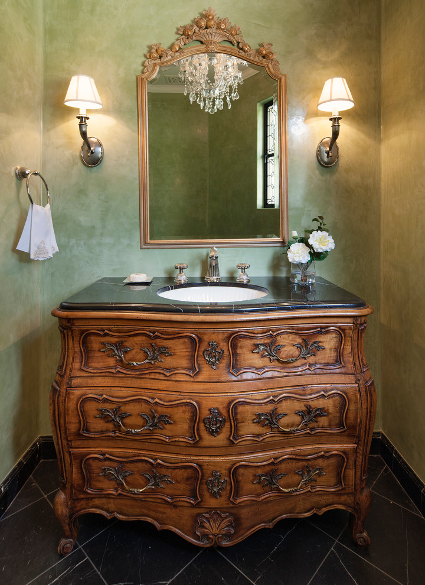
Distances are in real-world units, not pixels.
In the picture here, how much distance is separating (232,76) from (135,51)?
0.53m

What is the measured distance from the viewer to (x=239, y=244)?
196 centimetres

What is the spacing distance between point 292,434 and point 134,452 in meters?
0.60

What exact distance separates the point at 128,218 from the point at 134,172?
25 cm

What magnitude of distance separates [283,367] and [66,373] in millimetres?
819

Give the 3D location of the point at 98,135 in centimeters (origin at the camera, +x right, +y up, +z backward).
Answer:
(-60, 83, -190)

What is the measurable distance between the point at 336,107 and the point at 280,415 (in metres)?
1.51

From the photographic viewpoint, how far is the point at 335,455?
1393 millimetres

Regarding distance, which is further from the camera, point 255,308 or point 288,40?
point 288,40

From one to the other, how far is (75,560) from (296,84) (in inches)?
95.8

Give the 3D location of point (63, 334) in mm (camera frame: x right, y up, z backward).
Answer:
(-568, -159, -1363)

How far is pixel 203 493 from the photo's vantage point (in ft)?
4.34

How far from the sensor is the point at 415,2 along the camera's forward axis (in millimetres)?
1646

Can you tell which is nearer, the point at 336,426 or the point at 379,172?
the point at 336,426

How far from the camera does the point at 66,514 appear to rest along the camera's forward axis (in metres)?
1.40

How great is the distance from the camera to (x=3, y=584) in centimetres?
130

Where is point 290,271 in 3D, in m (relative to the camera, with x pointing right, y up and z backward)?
(0.44, 0.12, -2.01)

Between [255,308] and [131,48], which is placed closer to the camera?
[255,308]

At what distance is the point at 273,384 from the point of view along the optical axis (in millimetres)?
1321

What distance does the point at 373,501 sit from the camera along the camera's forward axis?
1713mm

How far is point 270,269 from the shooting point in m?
2.00
